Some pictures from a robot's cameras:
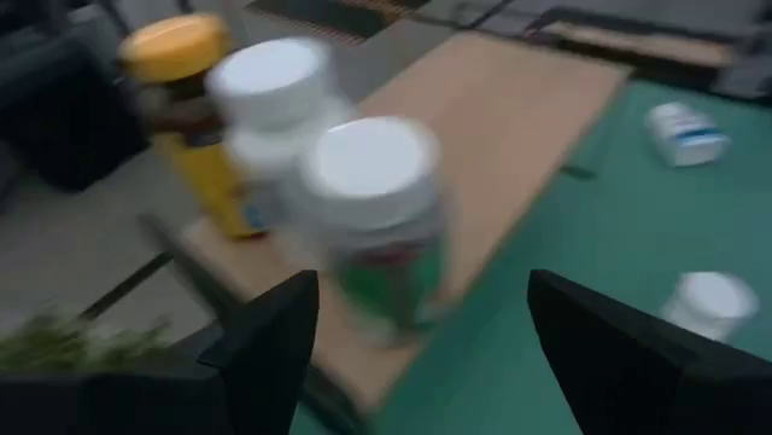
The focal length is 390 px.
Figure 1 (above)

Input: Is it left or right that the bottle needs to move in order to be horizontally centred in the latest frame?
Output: right
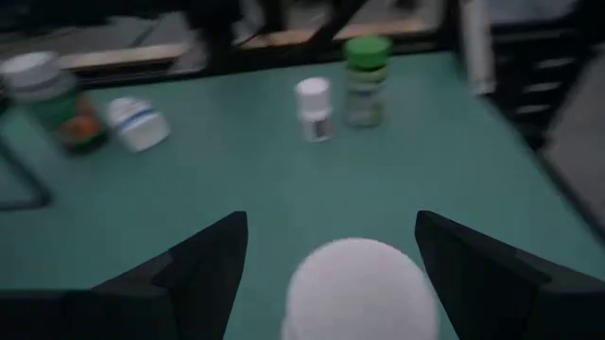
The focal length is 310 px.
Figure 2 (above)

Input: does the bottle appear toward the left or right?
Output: left
